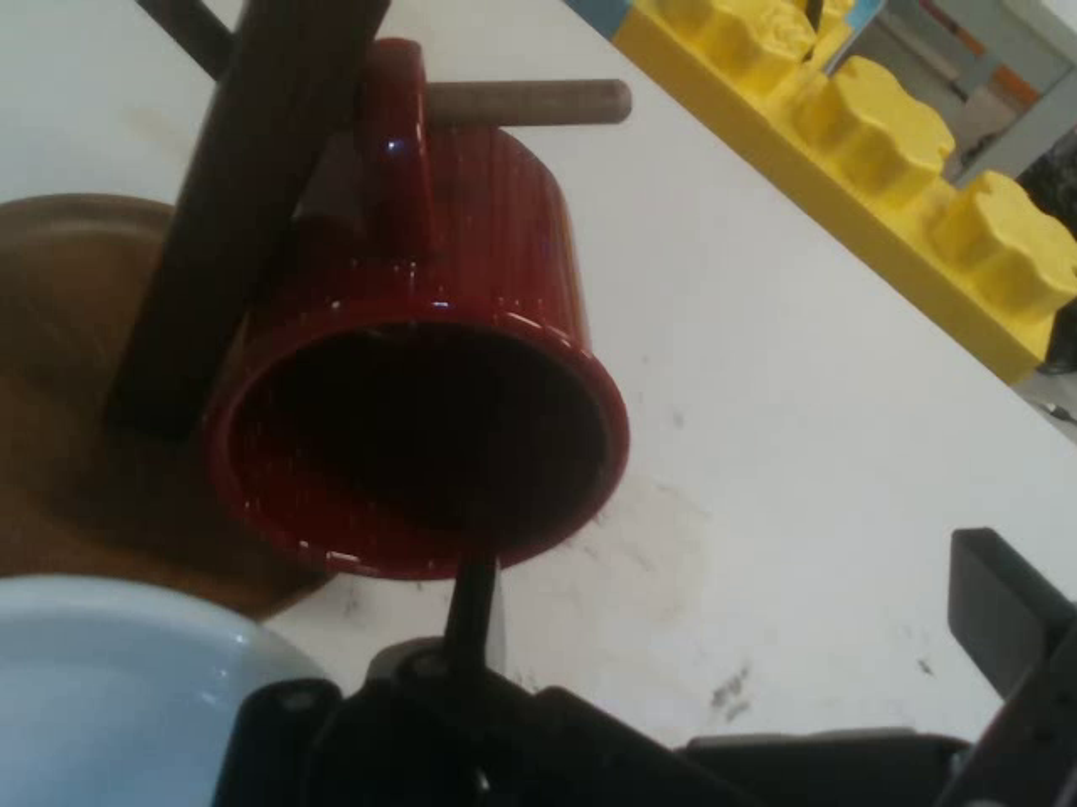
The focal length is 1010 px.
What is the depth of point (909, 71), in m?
2.663
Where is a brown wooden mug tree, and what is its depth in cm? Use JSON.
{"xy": [234, 185], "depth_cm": 21.9}
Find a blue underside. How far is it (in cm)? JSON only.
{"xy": [120, 673], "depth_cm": 21.4}
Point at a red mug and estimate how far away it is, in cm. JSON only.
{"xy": [490, 221], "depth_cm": 23.3}
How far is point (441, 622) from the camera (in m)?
0.316
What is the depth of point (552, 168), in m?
0.496
